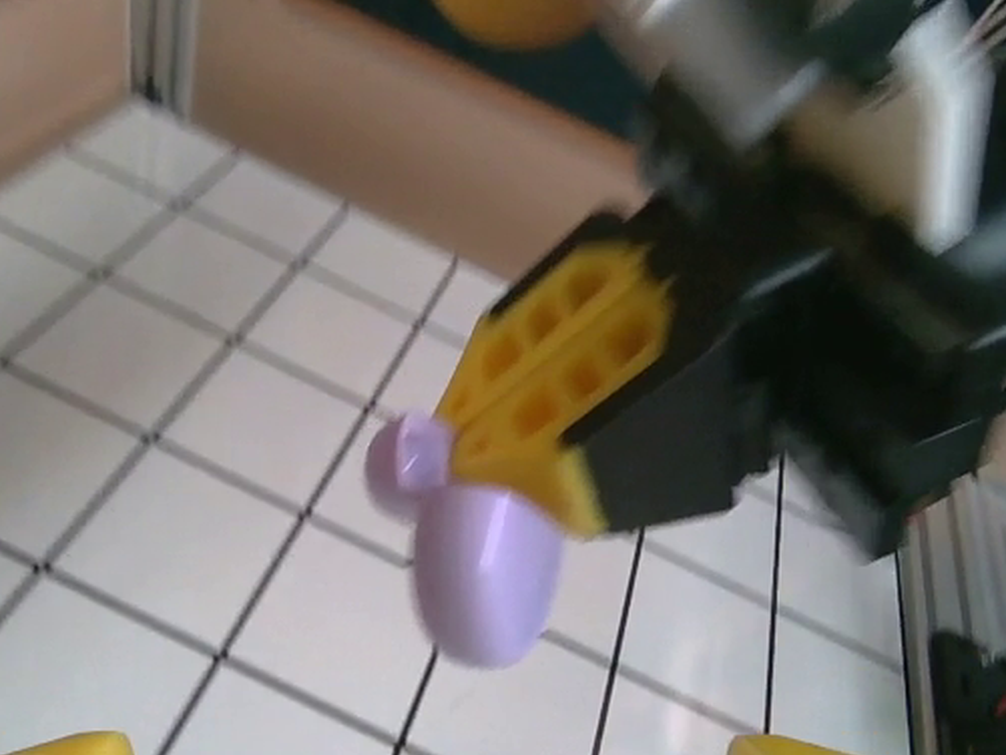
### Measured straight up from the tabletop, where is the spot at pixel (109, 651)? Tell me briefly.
It's 0 millimetres up.

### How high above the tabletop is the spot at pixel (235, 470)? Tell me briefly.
It's 0 millimetres up.

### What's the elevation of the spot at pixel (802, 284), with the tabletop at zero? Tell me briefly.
Its height is 312 millimetres.

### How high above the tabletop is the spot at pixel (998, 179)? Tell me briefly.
Its height is 332 millimetres.

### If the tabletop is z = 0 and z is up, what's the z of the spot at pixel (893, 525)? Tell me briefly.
Its height is 281 millimetres.

